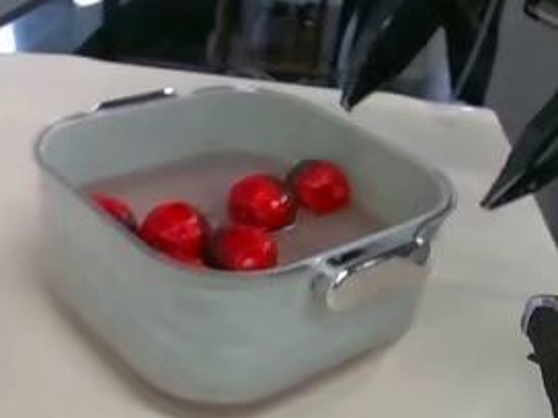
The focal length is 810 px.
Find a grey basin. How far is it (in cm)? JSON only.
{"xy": [202, 349], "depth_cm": 30.2}
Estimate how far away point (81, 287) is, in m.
0.34
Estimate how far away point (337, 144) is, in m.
0.41
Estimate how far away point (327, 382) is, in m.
0.35
